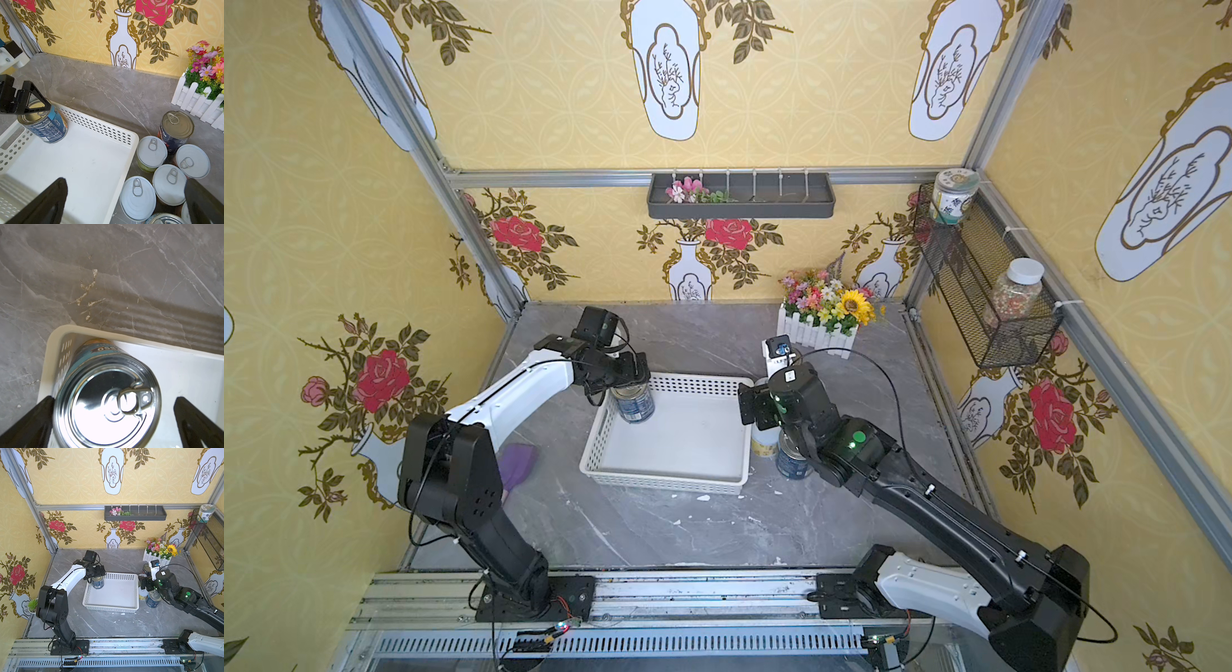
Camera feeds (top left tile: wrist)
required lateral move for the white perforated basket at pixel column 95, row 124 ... left
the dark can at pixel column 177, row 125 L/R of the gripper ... right
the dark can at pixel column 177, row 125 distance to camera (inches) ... 11.6
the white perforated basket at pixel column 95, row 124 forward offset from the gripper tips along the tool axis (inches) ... 9.7
